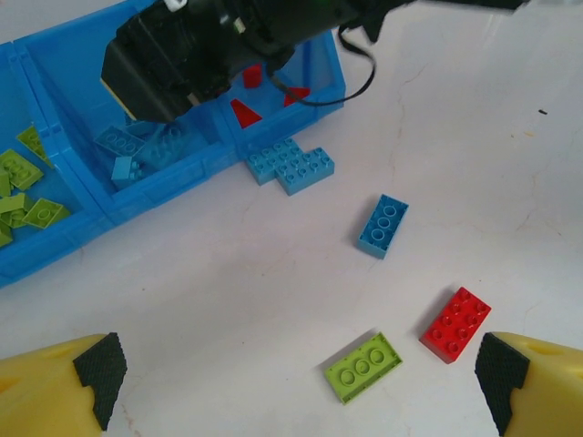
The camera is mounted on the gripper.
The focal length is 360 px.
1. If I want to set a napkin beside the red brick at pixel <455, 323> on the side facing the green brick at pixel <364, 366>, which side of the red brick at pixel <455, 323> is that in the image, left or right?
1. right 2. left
2
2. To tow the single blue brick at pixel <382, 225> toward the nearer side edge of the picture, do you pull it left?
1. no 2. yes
1
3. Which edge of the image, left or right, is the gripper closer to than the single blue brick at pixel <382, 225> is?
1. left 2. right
1
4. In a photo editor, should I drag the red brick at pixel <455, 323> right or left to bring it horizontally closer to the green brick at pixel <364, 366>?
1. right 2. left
2
